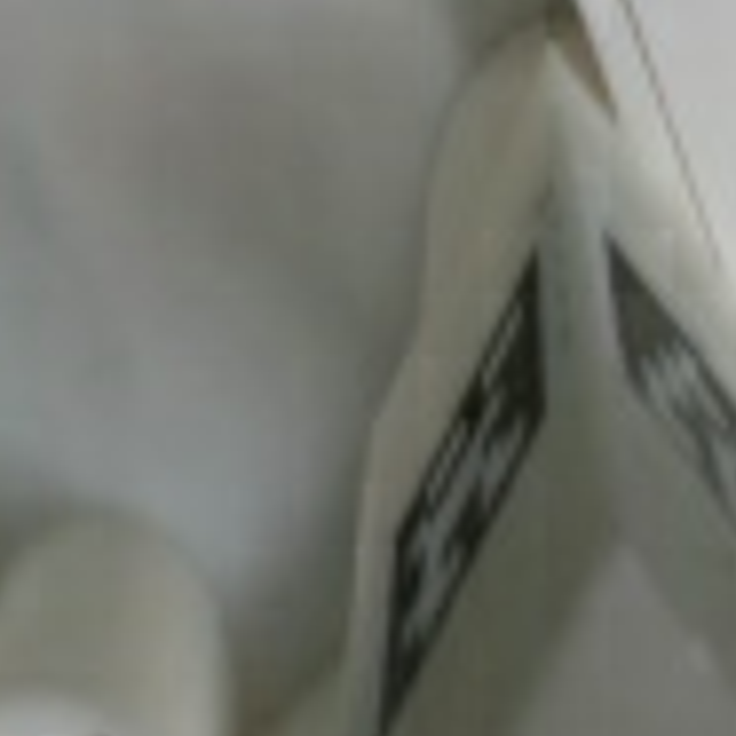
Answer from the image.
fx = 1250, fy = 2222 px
1. Which is nearer to us in this shot, the spot at (470, 407) or the spot at (217, 708)?
the spot at (470, 407)
2. Could you estimate how far the spot at (415, 233) is from the camera?
approx. 6.2 in
3. How much is the distance from the spot at (470, 407) to the spot at (19, 59)?
approx. 2.9 in
4. how far is it the spot at (518, 51) to the spot at (217, 708)
approx. 2.4 in
